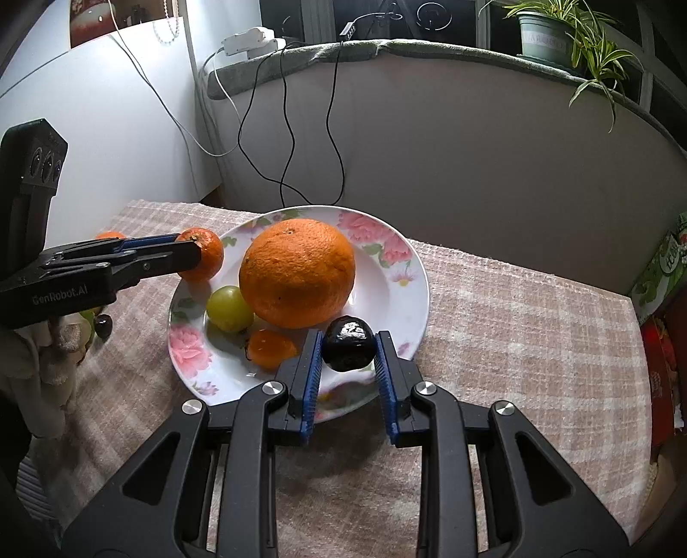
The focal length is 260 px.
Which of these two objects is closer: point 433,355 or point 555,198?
point 433,355

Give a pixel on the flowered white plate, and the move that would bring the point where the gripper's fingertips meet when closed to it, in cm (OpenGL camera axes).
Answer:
(412, 275), offset (4.2, 3.4, -3.7)

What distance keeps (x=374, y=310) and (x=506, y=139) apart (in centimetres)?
40.3

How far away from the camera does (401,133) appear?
425 millimetres

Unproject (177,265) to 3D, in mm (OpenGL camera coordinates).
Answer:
(-99, 3, -135)

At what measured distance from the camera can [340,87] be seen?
1.287ft

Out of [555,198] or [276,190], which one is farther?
[276,190]

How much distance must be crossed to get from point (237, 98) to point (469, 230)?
588mm

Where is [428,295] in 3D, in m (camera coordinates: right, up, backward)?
(0.048, -0.014, -0.148)

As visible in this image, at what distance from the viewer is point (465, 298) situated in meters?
0.19

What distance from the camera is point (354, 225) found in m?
0.21

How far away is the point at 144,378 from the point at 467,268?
0.927 feet

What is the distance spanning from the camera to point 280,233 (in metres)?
0.15

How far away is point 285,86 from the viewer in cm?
41.5

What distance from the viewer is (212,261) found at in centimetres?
16.1

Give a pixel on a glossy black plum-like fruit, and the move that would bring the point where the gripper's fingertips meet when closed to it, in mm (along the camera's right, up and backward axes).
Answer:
(348, 342), offset (0, 6, 20)

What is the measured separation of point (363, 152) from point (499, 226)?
12.42 inches

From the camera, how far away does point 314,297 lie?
0.14 m

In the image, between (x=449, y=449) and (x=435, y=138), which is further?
(x=435, y=138)
